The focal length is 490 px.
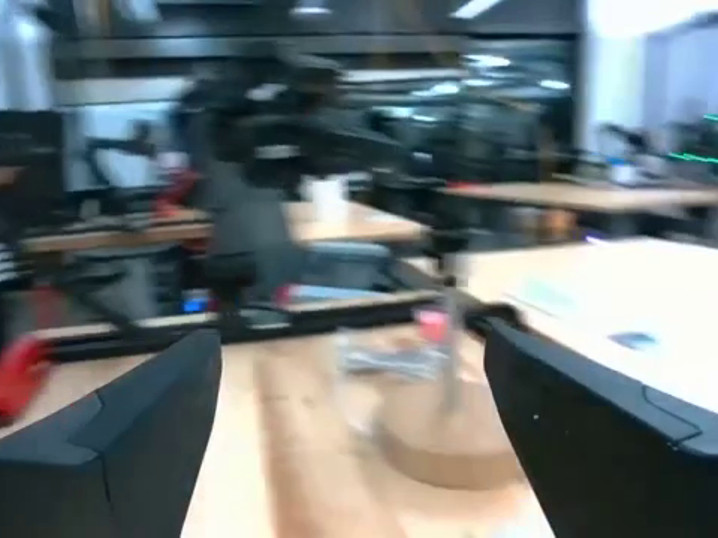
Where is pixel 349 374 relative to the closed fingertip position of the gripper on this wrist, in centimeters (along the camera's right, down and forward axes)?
(-1.5, 11.7, 51.9)

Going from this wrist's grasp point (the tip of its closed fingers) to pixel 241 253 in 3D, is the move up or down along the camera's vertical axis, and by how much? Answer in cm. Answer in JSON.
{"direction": "up", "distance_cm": 4.2}

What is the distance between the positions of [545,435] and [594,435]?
0.044ft

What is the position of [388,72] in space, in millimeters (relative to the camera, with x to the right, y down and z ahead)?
(249, -1728, 4301)

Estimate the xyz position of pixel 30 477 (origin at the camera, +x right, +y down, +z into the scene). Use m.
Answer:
(-0.030, 0.019, 0.043)

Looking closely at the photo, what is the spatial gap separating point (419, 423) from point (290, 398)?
0.603 ft

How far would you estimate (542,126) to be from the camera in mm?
4577

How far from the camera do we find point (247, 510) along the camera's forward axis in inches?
15.05

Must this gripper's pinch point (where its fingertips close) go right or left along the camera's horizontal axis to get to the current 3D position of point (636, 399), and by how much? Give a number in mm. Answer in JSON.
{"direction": "right", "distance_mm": 39}

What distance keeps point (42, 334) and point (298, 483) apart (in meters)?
0.60

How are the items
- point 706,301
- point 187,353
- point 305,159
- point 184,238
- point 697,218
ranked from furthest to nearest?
point 697,218 → point 184,238 → point 706,301 → point 305,159 → point 187,353

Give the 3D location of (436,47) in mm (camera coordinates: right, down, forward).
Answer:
(674, -1964, 4351)

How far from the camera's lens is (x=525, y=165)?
4.24m

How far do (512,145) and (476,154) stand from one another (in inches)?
12.67

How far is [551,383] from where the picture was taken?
8.6 cm

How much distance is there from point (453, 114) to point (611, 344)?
4.11 metres

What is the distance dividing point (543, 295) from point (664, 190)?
230.2 centimetres

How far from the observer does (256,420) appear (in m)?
0.52

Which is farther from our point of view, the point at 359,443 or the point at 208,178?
the point at 208,178

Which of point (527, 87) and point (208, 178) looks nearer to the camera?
point (208, 178)

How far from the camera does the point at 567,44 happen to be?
14.803ft

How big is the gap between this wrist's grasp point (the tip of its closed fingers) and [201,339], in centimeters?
3.7

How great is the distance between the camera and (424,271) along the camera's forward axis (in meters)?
1.27

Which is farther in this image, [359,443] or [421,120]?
[421,120]

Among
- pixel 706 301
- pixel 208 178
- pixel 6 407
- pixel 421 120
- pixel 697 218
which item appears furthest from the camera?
pixel 421 120

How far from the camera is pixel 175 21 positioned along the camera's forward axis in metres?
3.66

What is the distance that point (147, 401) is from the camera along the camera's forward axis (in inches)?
2.68
